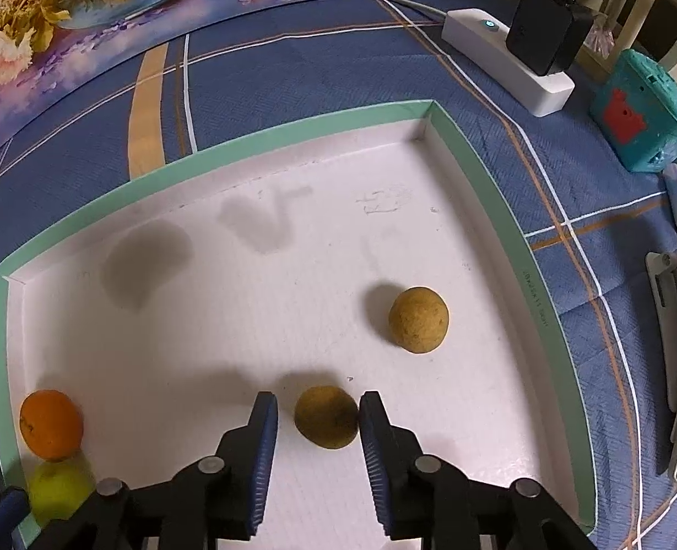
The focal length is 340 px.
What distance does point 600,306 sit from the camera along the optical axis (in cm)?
15.2

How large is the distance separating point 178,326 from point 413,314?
10.8 cm

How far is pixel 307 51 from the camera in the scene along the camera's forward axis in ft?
0.720

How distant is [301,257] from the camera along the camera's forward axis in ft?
0.525

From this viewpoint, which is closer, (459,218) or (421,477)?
(421,477)

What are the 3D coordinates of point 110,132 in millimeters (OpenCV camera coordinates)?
(-167, -114, 195)

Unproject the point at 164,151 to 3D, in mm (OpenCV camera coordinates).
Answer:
(-107, -81, 182)

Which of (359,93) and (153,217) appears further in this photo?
(359,93)

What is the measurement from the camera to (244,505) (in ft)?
0.200

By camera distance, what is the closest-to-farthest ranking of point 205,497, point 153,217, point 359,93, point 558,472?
point 205,497, point 558,472, point 153,217, point 359,93

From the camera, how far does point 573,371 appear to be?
0.112 metres

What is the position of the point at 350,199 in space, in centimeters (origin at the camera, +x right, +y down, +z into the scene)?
(0.6, -3.9, 17.1)

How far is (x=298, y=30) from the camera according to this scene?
0.235m

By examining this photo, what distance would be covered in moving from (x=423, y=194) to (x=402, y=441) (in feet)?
0.417

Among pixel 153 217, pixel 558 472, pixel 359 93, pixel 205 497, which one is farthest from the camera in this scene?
pixel 359 93

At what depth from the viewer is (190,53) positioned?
0.229 m

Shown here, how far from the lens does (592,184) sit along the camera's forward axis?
17.9 cm

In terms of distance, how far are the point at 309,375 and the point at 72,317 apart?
0.470 ft

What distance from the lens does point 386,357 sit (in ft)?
0.470

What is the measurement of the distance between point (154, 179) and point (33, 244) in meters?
0.092

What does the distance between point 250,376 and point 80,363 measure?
4.07 inches

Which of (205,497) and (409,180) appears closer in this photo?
(205,497)

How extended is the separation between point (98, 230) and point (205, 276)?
79mm
